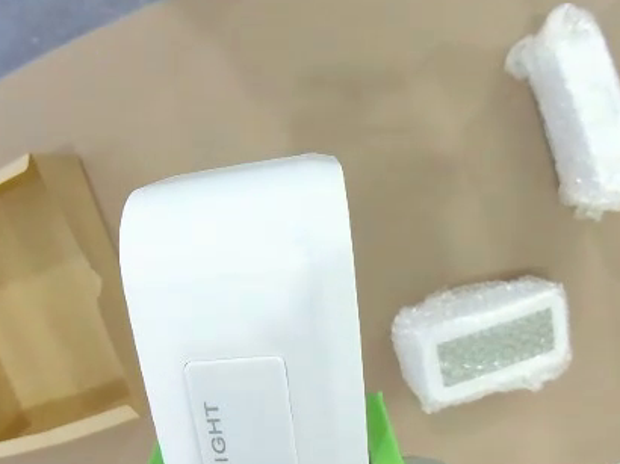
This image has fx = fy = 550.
(1) How far does the camera sit from the bare white rounded clock near x=235, y=300 (millimeters)? Roughly is fine.
Solution: 101 mm.
(2) For the spot at x=428, y=109 and the spot at x=348, y=399, which is farther from the camera?
Solution: The spot at x=428, y=109.
(3) If you measured from the camera, would the spot at x=68, y=103 or the spot at x=557, y=109 be closer?
Solution: The spot at x=557, y=109.
(4) Which of the spot at x=229, y=207 and the spot at x=598, y=201 is the camera farther from?
Solution: The spot at x=598, y=201.
